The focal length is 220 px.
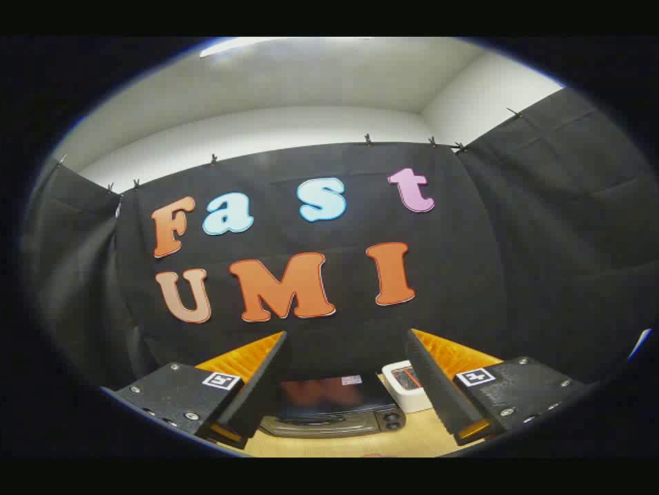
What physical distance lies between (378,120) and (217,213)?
55.92 inches

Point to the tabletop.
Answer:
(342, 447)

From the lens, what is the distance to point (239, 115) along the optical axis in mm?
1431

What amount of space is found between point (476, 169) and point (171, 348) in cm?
191.8

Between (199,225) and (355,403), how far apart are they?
102.0 cm

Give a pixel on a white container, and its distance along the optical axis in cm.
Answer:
(406, 386), 53.4 cm

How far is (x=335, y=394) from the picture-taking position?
0.55 meters

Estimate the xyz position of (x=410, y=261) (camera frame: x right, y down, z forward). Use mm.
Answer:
(343, 67, 914)

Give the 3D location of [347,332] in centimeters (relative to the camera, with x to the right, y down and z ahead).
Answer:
(6.7, 39.7, 85.8)

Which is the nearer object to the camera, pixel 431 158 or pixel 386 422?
pixel 386 422

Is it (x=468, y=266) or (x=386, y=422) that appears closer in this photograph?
(x=386, y=422)

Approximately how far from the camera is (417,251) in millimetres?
923

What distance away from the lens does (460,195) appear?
0.98 m

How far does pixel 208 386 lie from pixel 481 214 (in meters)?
1.24

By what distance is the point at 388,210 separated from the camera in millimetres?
953

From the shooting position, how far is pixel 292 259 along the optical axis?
0.91 m

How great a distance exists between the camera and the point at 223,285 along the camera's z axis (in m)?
0.88

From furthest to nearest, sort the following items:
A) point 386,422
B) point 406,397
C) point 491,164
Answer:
point 491,164, point 406,397, point 386,422

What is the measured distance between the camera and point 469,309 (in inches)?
34.49

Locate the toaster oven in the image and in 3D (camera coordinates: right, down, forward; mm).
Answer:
[333,409], at (0, 498, 455)
